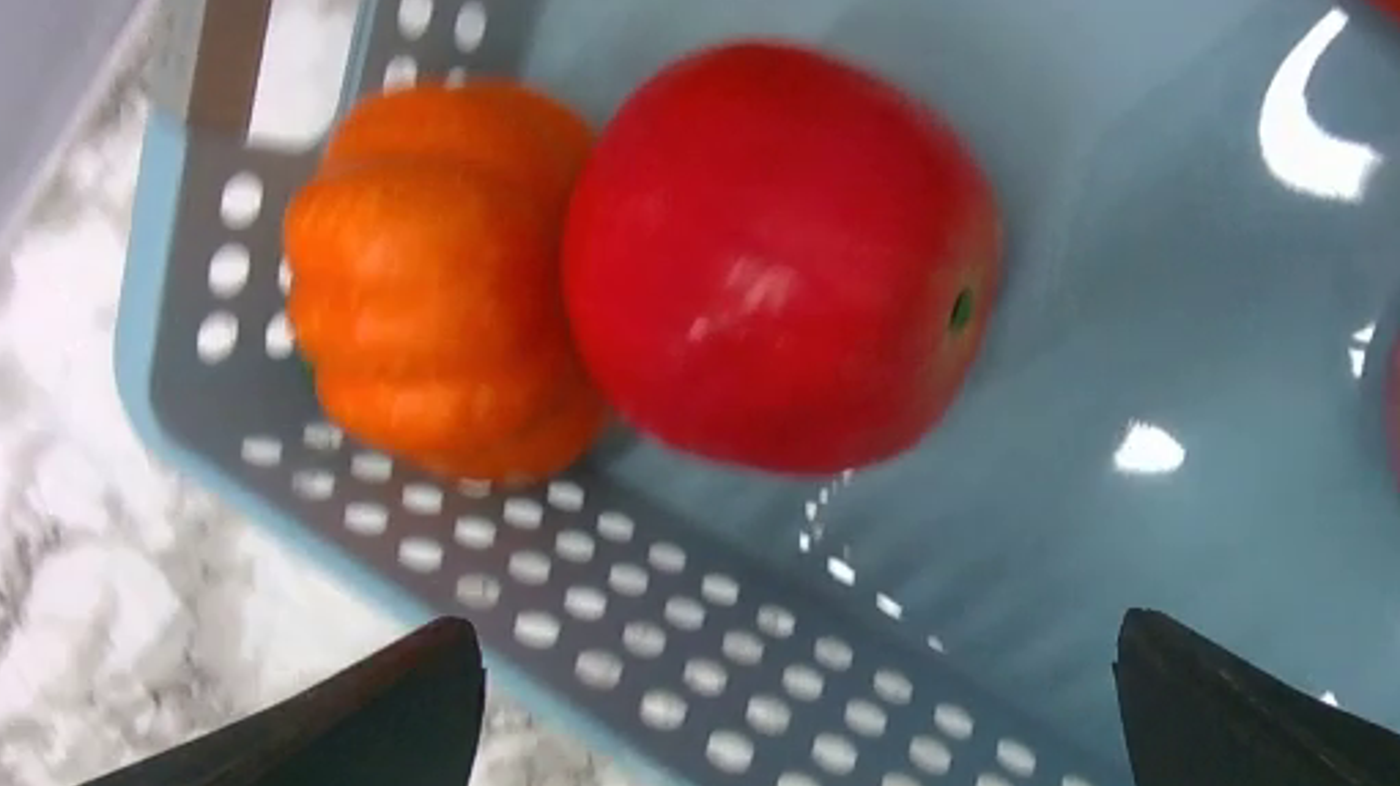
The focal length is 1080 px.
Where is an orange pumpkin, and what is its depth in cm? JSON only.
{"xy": [423, 275], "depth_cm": 19.3}
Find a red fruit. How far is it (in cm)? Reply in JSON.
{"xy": [779, 247], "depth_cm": 16.7}
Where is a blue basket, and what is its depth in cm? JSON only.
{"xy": [1163, 193], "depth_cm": 21.1}
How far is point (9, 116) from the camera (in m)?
0.325
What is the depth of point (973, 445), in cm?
23.7
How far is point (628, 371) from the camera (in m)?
0.180
